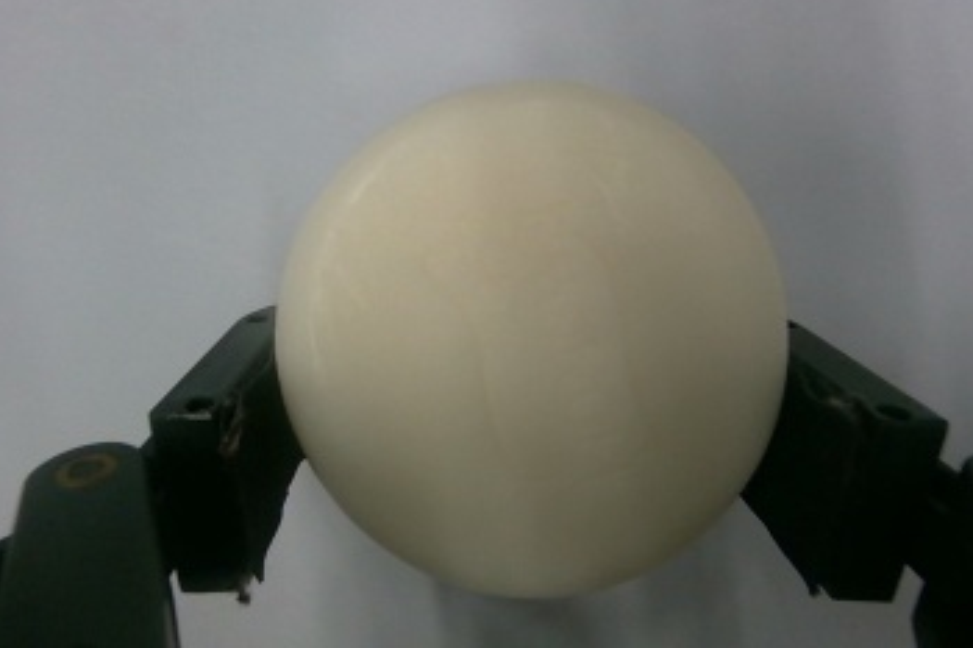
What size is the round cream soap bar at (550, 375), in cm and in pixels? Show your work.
Physical size ≈ 5.5 cm
Opposite edges: (419, 112), (647, 567)
Size in pixels = sqrt((647 - 419)^2 + (567 - 112)^2) = 509 px
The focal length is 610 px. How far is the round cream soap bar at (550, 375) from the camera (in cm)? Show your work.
Distance = focal length * physical size / size in pixels = 610 * 5.5 / 509 = 6.6 cm
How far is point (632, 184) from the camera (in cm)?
6.1
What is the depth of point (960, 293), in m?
0.107
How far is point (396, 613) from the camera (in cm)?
11.6
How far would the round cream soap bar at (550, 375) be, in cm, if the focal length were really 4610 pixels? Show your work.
Distance = focal length * physical size / size in pixels = 4610 * 5.5 / 509 = 49.8 cm
